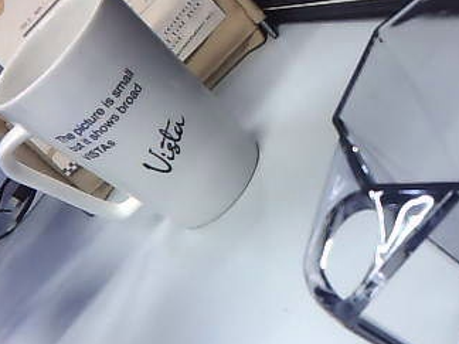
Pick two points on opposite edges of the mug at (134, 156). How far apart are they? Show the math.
Actual size ≈ 13.5 cm
Edge pixels: (21, 44), (202, 224)
Size in the image = sqrt((202 - 21)^2 + (224 - 44)^2) = 255 px
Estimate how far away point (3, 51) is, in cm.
44.2
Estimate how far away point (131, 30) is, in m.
0.31
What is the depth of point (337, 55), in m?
0.39
